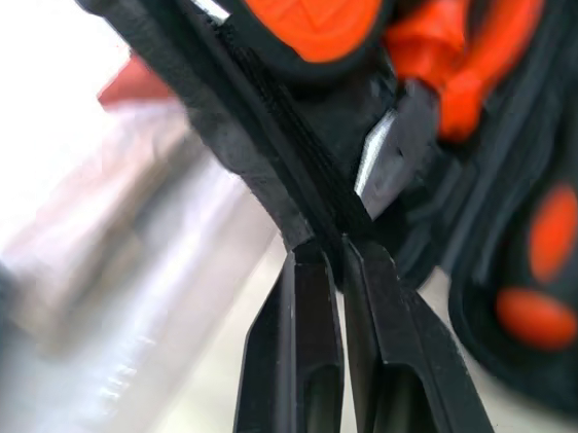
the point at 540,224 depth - 12 centimeters
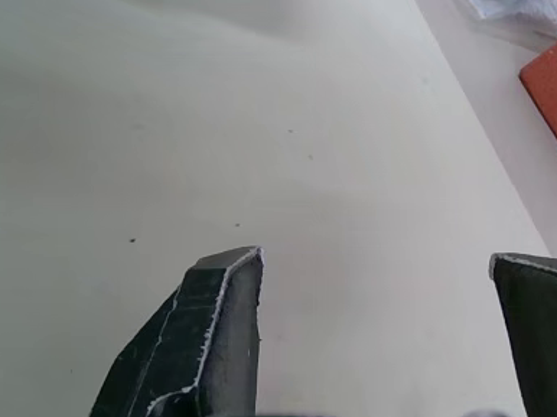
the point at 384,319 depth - 15 centimeters
